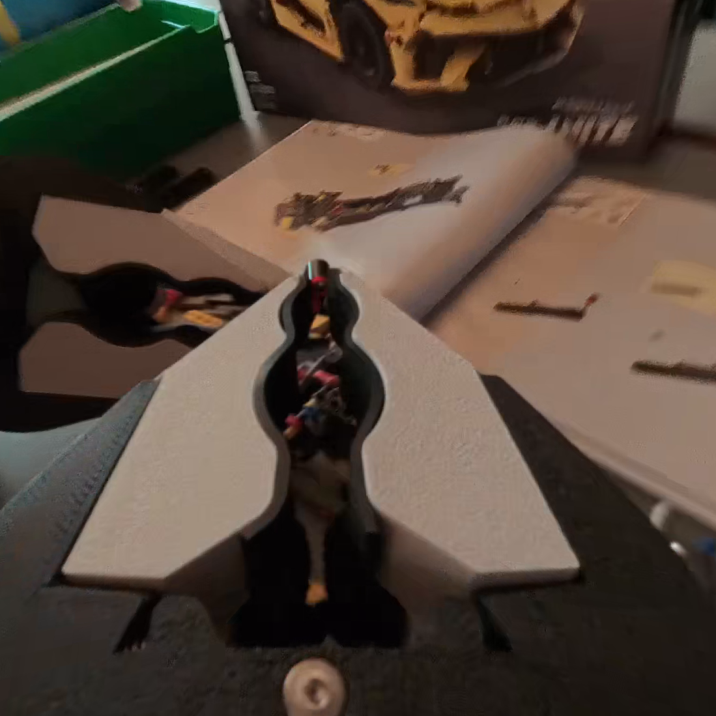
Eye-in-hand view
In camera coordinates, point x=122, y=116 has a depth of 0.47m.
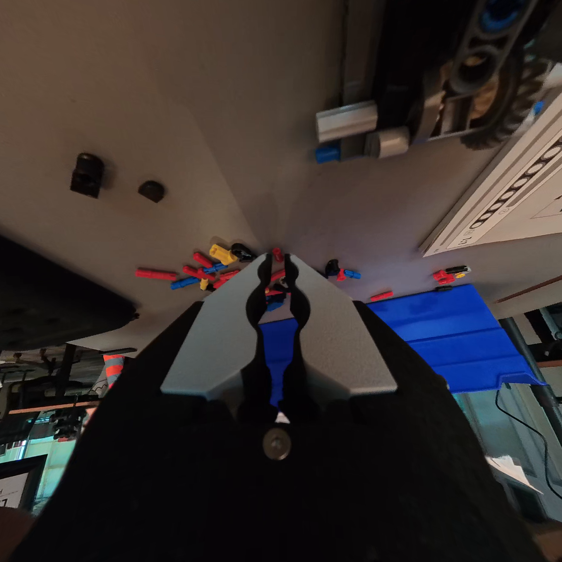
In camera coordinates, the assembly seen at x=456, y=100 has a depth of 0.06m.
